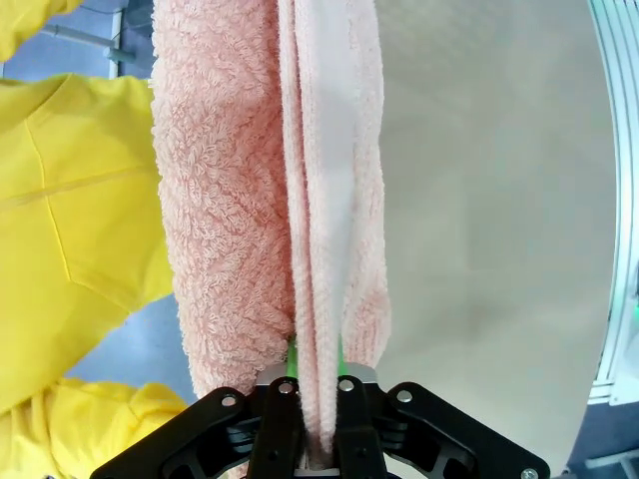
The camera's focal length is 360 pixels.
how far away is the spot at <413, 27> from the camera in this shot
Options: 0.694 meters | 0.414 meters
0.414 meters
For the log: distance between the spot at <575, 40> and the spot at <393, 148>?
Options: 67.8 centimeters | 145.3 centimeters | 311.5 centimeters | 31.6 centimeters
31.6 centimeters
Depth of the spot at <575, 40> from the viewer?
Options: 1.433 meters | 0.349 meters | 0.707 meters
0.349 meters
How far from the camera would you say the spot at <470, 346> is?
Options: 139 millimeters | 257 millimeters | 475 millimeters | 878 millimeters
475 millimeters
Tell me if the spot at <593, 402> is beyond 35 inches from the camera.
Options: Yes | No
No
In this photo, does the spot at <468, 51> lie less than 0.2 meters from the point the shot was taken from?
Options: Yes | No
No
